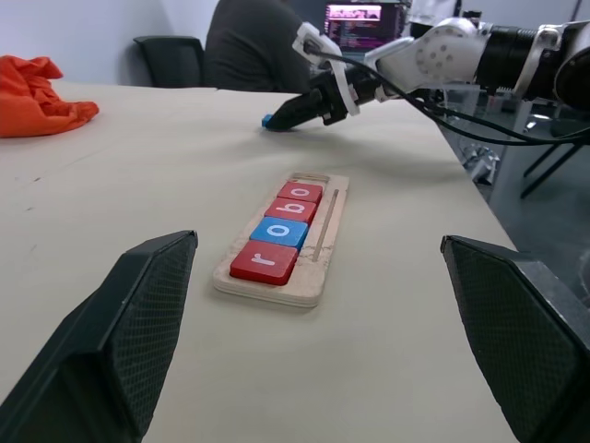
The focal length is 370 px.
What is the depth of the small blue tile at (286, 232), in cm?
24.4
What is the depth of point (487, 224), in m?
0.28
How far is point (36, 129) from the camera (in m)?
0.42
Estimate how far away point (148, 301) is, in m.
0.07
